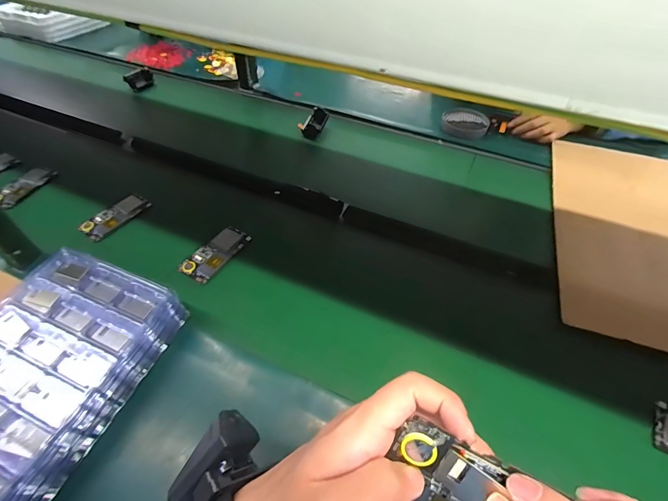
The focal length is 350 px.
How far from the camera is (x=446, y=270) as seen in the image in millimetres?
648

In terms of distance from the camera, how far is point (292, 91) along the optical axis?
101.0 cm

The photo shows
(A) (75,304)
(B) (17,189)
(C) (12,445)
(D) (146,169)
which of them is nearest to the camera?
(C) (12,445)

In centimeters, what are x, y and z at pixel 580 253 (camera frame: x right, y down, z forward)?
(43.8, 0.5, 62.3)

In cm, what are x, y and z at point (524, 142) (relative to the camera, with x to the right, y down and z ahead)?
(45.9, -26.1, 84.8)

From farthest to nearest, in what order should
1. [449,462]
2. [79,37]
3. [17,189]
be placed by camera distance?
[79,37], [17,189], [449,462]

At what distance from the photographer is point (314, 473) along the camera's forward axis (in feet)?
0.625

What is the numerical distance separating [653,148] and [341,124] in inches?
31.95

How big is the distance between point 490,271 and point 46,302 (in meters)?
0.687

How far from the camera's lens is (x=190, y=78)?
3.388 feet

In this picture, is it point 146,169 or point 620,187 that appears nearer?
point 620,187

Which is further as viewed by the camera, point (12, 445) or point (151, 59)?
point (151, 59)

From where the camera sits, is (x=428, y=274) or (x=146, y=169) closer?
(x=428, y=274)

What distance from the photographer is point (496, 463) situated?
193 mm

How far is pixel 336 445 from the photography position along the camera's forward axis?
19.6 centimetres

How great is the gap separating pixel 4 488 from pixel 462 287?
0.648 meters

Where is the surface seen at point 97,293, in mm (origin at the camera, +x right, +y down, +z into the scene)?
(-336, 60, 498)

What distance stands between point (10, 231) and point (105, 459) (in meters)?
0.366

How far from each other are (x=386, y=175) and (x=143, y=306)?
0.511 meters

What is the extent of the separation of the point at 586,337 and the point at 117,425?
66.5 centimetres

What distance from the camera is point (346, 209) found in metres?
0.680

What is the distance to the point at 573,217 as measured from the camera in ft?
2.225

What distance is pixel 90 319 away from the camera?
0.467 m
